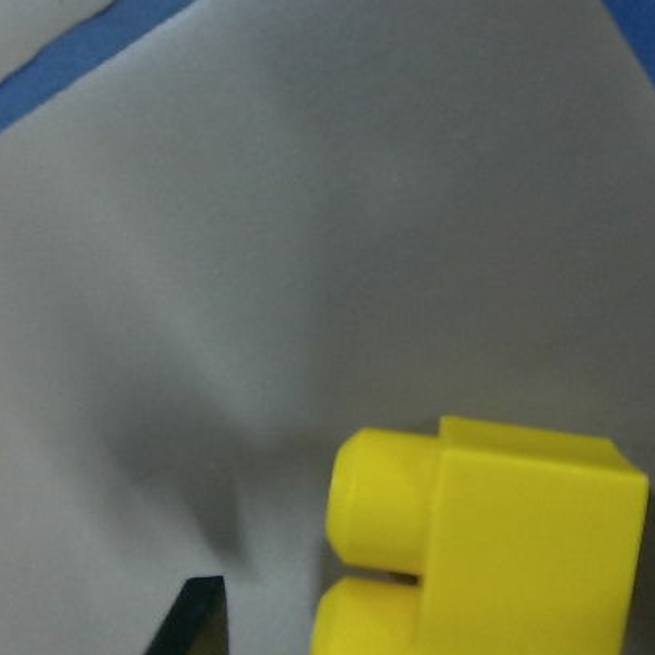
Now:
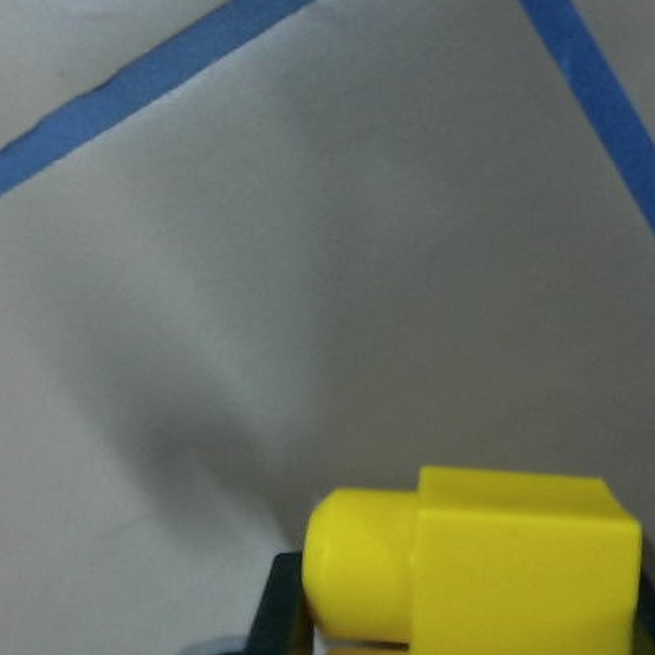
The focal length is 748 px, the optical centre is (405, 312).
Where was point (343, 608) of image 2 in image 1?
moved
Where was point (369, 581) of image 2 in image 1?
moved
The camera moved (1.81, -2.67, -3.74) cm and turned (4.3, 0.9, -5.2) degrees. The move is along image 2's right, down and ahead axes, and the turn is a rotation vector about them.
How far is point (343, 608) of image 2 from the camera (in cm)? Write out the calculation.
Same point in image 1: it moved, so can't triangulate
Depth ≈ 13.0 cm
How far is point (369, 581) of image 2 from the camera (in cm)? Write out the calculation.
Same point in image 1: it moved, so can't triangulate
Depth ≈ 13.8 cm
